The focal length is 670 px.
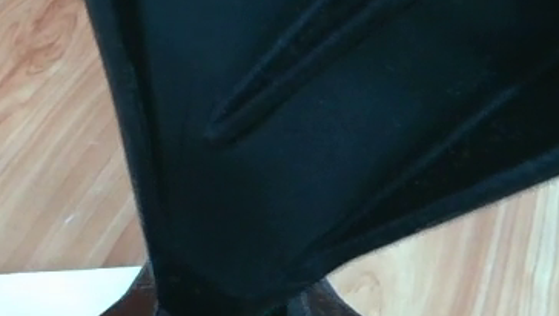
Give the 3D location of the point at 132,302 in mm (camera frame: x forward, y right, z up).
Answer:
(103, -23, -23)

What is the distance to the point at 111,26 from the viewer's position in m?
0.07

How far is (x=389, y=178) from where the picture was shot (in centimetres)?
8.0

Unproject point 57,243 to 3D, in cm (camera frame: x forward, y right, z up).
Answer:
(28.1, -9.7, -3.7)

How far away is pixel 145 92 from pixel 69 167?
0.24 metres

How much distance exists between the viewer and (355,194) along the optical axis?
8.2 centimetres

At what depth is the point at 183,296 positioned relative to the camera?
95mm

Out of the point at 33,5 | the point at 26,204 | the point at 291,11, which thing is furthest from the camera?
the point at 33,5

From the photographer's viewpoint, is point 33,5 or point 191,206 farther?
point 33,5

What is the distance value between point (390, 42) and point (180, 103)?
0.96 inches

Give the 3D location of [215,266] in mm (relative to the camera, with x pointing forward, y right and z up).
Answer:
(90, -9, -15)

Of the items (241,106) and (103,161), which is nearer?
(241,106)

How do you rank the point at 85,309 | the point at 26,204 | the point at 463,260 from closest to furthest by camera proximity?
the point at 85,309
the point at 26,204
the point at 463,260

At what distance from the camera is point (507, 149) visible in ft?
0.23

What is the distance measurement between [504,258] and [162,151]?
26.8 centimetres

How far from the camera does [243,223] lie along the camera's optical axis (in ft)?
0.28

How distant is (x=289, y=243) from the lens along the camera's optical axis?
0.09 meters

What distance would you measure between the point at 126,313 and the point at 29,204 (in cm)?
21.1

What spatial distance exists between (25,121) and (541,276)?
0.834ft

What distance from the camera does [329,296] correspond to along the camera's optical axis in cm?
10.9

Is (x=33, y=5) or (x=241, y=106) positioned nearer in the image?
(x=241, y=106)

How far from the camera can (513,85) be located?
0.233 ft
